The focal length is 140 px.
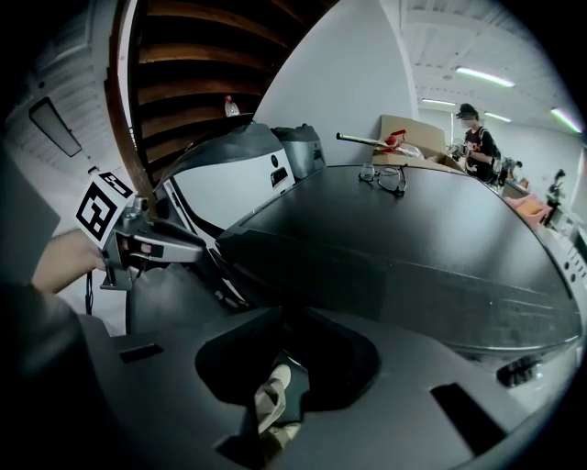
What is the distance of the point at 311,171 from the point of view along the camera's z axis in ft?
3.33

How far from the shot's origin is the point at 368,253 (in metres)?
0.13

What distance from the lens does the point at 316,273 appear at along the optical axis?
136mm

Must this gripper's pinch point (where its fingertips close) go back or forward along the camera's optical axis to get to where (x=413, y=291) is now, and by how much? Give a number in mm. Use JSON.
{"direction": "back", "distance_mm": 22}

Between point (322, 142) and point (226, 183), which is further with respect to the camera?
point (322, 142)

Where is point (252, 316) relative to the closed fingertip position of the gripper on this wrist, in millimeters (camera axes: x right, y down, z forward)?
(-19, 2, -20)

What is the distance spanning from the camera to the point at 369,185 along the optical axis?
0.27 m

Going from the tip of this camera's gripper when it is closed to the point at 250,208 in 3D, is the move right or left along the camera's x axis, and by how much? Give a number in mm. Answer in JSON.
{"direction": "left", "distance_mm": 132}

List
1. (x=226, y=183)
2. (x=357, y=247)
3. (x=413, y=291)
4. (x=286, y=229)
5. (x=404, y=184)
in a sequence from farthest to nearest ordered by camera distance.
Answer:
(x=226, y=183) > (x=404, y=184) > (x=286, y=229) > (x=357, y=247) > (x=413, y=291)

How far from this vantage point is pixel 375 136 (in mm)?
981

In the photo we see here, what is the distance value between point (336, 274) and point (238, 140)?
48.7 centimetres

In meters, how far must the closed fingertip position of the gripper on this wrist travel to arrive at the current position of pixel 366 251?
0.09

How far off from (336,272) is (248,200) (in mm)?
410

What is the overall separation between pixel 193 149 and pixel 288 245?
0.54m

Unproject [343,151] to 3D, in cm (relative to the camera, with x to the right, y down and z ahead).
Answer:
(53.6, -85.8, 121.2)

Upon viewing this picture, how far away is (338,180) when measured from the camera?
0.35m

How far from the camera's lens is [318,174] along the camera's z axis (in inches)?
17.25

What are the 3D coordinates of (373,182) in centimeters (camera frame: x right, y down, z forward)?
(19.8, -13.0, 28.6)

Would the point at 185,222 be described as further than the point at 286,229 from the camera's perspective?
Yes

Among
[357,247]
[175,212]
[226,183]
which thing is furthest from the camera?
[175,212]

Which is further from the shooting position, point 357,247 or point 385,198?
point 385,198

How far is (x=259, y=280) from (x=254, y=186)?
402 millimetres

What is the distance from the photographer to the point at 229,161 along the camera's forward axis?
37.3 centimetres

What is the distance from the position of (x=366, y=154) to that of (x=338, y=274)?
147.3cm

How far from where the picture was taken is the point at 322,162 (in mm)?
1131

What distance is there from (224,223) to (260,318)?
454 mm

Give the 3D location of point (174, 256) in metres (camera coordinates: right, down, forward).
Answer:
(-0.161, 0.027, 0.159)
